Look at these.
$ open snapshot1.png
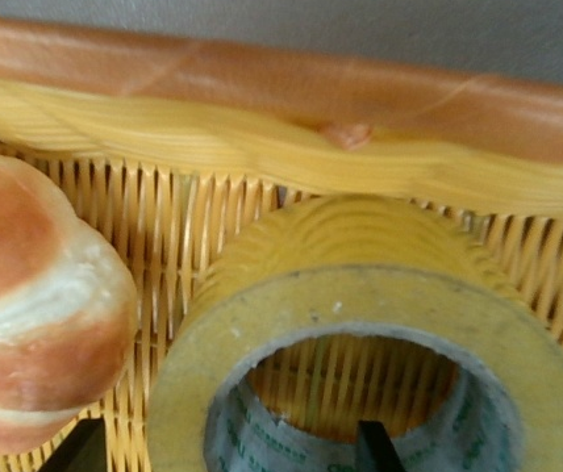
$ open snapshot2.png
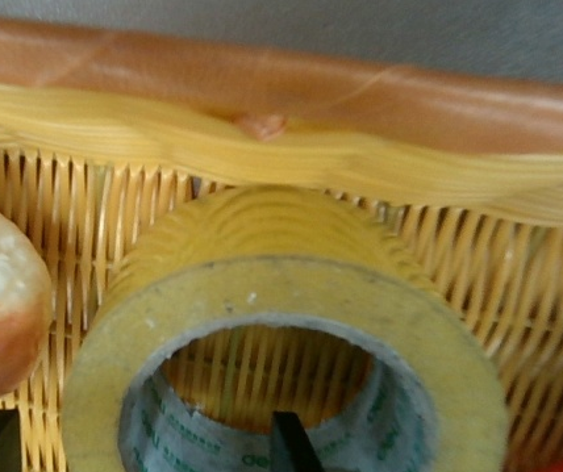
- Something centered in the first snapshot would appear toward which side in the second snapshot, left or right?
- Left.
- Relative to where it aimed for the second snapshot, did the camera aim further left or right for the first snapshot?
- Left.
